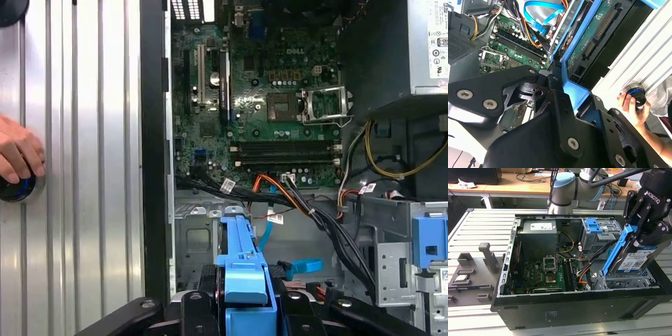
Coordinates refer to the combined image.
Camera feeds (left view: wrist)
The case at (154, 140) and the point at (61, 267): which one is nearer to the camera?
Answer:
The case at (154, 140) is closest.
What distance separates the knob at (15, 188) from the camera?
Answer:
Maybe 38.1 centimeters.
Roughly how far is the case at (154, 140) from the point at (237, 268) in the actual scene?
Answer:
Roughly 15.6 centimeters in a straight line.
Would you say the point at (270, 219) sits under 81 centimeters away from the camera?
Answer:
Yep
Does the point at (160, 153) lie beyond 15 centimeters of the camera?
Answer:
Yep
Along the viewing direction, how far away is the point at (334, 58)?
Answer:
Estimated at 40.9 centimeters.
